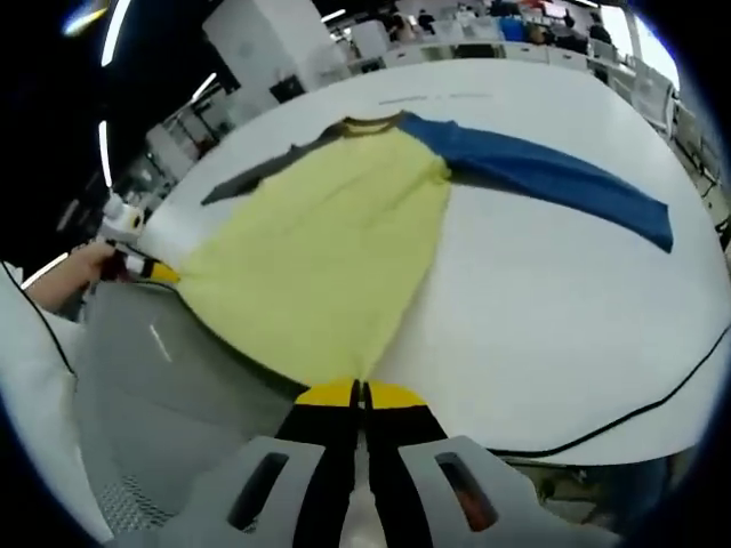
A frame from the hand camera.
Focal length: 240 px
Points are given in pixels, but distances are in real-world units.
The estimated distance from the point at [201, 284] to the point at [541, 168] is 17.7 in.
Along the optical axis, the point at [342, 122] is offset behind the point at [508, 400] by 11.7 in.
The point at [562, 344] appears at a camera distance of 4.6 in.
A straight line from the point at [342, 122] to the point at [562, 344] would be 19.2 in long.
